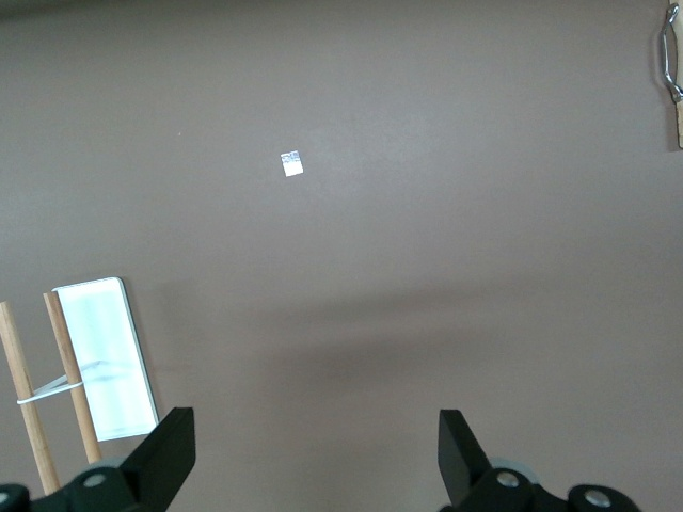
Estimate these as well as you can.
Input: how far up or down should you move the gripper, in its own frame, to line up on the small white tag, in millimetres?
Output: up by 155 mm
Input: Relative to the gripper, is the small white tag on the left?
Output: yes
Input: Estimate the distance between the camera and the small white tag. Give it in millimetres.
Output: 561 mm
